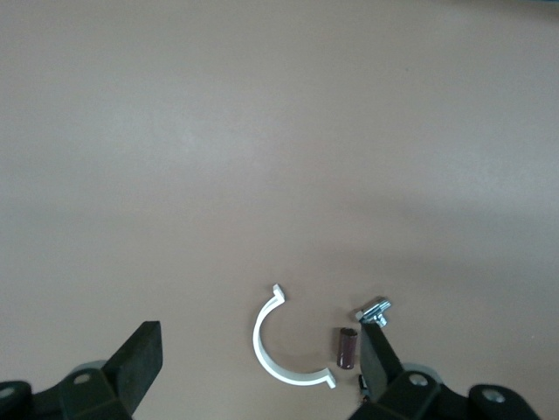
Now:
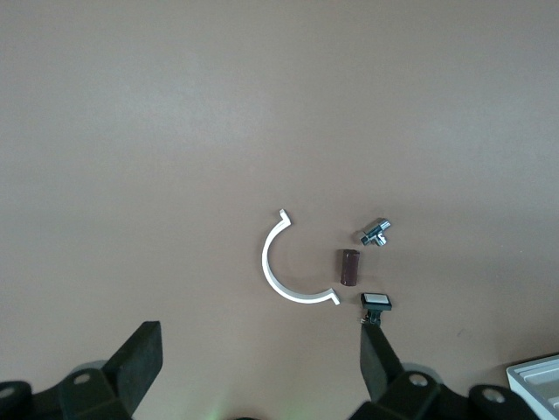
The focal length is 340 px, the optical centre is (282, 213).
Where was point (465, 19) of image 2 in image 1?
[471, 95]
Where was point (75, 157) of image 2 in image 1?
[63, 222]
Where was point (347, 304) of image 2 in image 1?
[343, 386]
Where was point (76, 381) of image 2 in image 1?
on the gripper
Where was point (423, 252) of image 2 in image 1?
[425, 333]
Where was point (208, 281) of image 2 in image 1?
[196, 355]
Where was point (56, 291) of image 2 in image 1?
[35, 360]
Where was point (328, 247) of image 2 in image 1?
[324, 324]
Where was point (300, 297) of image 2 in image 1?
[293, 377]
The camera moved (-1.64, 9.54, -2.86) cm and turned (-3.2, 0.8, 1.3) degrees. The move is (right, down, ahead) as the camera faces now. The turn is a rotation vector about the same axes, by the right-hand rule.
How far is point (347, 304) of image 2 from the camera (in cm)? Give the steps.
Match in image 1: (343, 386)
Lens distortion: small
With the camera's turn undone = (343, 386) rotated by (3.2, -0.8, -1.3) degrees = (340, 361)
Shift in y = 361 - 304 = 57 px
Pixels from centre = 361 - 213 = 148 px
Depth = (focal length · move down - pixels from centre · move ahead) / shift = (340 · 9.54 - 148 · (-2.86)) / 57 = (3243.6 - (-423.28)) / 57 = 3666.88 / 57 = 64.3 cm
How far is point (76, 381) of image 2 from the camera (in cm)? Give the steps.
Match in image 1: it moves with the camera, so can't triangulate
Estimated depth ≈ 10.4 cm
